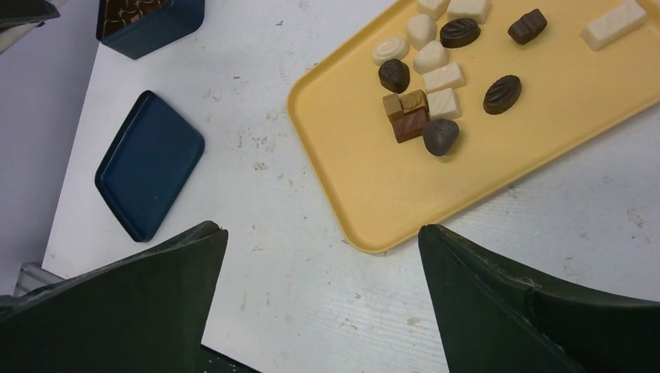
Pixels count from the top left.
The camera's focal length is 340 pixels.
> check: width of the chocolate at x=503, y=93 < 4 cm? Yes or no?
yes
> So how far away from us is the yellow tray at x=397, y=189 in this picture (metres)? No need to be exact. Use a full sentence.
The yellow tray at x=397, y=189 sits 0.33 m from the camera.
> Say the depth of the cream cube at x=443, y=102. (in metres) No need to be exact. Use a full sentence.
The distance between the lens and the cream cube at x=443, y=102 is 0.31 m.
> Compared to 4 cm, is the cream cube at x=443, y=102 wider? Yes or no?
no
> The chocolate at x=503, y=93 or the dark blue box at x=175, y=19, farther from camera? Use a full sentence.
Of the chocolate at x=503, y=93 and the dark blue box at x=175, y=19, the one farther from the camera is the dark blue box.
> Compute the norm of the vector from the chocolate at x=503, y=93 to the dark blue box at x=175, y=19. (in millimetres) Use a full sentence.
In the real scene, the chocolate at x=503, y=93 and the dark blue box at x=175, y=19 are separated by 463 mm, point to point.
